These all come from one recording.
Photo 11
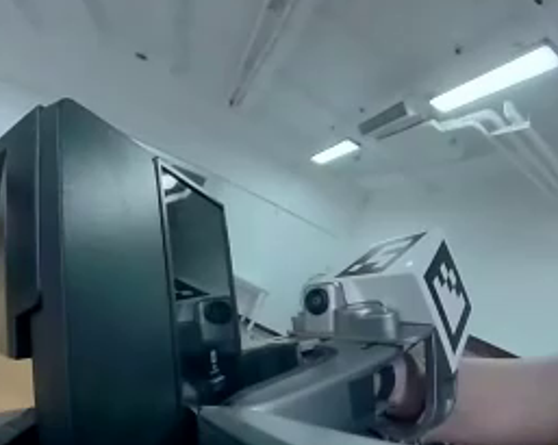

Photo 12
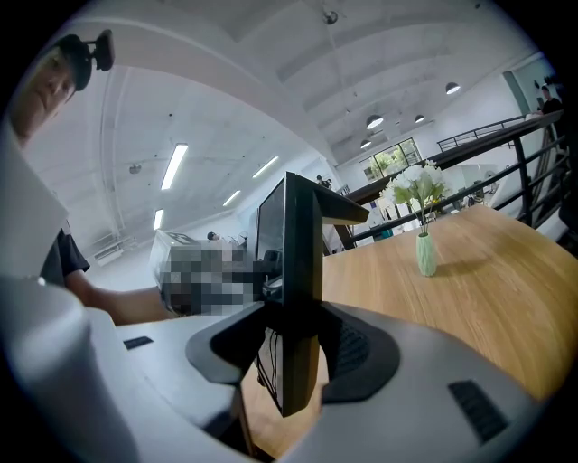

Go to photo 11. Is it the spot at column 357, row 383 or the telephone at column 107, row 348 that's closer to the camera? The telephone at column 107, row 348
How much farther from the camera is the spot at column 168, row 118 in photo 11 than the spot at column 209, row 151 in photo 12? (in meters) 2.34 m
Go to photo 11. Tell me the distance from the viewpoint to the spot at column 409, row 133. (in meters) ~4.15 m
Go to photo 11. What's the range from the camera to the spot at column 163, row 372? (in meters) ~0.08 m
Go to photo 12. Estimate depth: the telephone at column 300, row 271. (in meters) ~0.09 m
